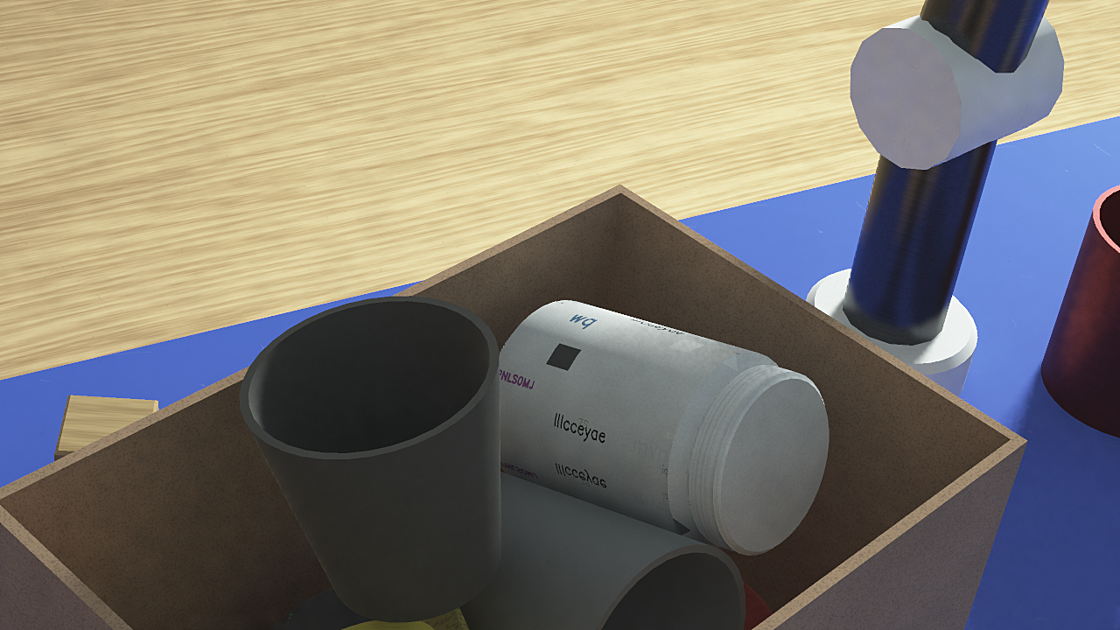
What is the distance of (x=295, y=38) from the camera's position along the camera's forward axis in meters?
2.858

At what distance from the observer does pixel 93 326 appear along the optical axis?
2.300 meters

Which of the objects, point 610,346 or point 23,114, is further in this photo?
point 23,114

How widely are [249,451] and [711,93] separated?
2.202 m

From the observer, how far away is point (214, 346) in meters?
0.979

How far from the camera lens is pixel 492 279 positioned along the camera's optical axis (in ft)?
2.564

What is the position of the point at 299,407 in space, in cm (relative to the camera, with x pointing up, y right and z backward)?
(-3.1, -8.8, -68.5)

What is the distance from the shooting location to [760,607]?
78.1 cm

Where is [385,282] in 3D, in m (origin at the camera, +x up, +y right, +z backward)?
(0.039, -0.209, -2.430)

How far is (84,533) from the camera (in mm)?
678

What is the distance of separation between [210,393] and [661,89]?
7.260 ft

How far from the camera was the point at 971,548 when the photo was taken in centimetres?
73.7

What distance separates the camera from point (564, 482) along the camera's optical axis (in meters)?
0.751

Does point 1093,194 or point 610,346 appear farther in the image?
point 1093,194

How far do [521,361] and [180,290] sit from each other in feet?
5.482

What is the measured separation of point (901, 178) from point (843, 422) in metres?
0.195

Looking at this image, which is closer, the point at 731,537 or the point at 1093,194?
the point at 731,537
